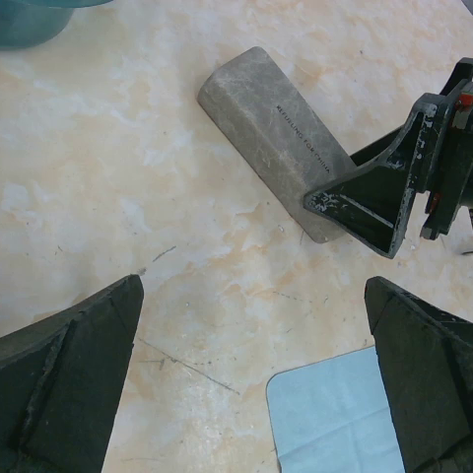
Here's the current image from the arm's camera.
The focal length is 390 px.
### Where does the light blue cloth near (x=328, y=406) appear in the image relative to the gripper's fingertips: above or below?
Below.

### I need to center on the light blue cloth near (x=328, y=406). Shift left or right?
Right.

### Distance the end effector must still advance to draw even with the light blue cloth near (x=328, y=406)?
8 millimetres.

